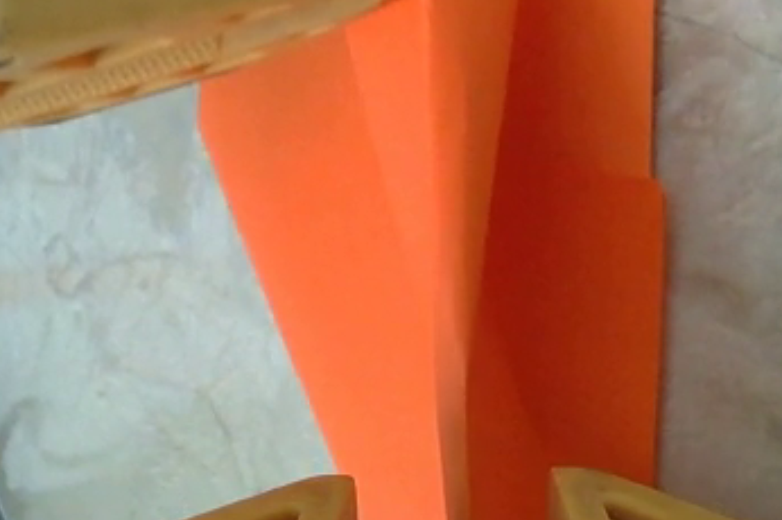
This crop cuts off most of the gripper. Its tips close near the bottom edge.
Lining up the fingers on the creased orange paper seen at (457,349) means moving them 0.0 cm right and 1.2 cm up.
Measured along the approach axis, the fingertips are short of the creased orange paper by 1.2 cm.
